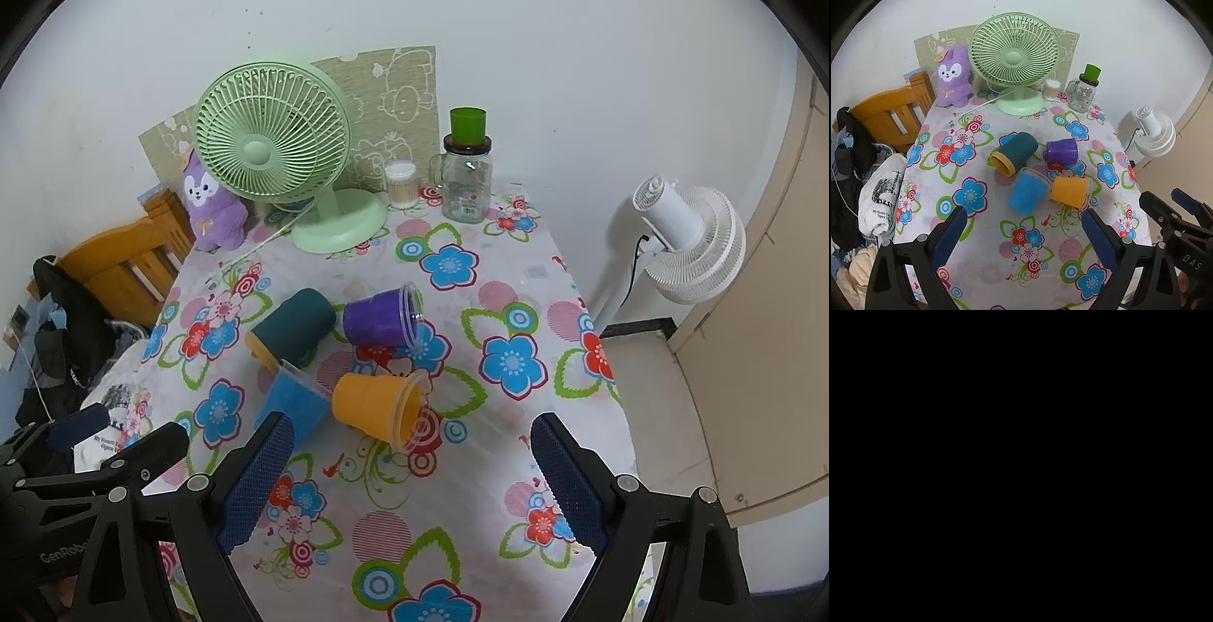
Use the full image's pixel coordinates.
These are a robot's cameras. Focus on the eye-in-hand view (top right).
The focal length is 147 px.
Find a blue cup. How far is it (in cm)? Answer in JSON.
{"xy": [1028, 193], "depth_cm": 27.6}
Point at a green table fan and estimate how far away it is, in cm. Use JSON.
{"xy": [1015, 59], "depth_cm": 25.9}
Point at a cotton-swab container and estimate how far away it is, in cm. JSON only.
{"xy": [1051, 89], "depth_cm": 48.2}
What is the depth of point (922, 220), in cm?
27.2
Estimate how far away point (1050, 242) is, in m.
0.280
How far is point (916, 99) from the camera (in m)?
0.446
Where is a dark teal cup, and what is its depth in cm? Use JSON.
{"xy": [1015, 152], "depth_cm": 32.4}
